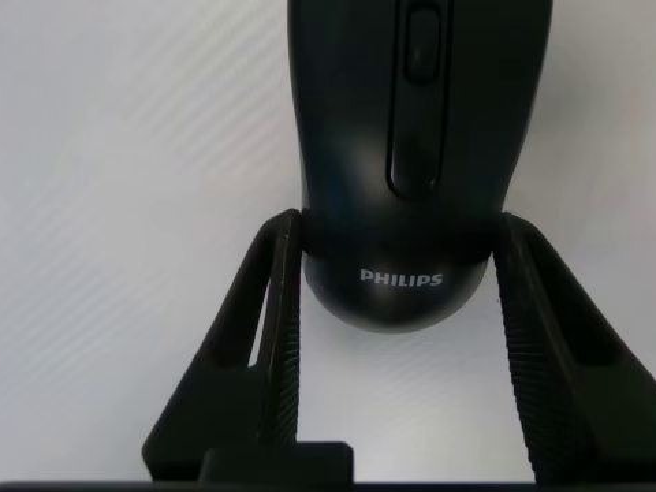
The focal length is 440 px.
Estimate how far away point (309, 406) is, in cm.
19.7
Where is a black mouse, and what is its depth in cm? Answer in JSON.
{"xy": [417, 69], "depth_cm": 9.2}
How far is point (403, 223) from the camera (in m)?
0.10
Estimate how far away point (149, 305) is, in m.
0.17
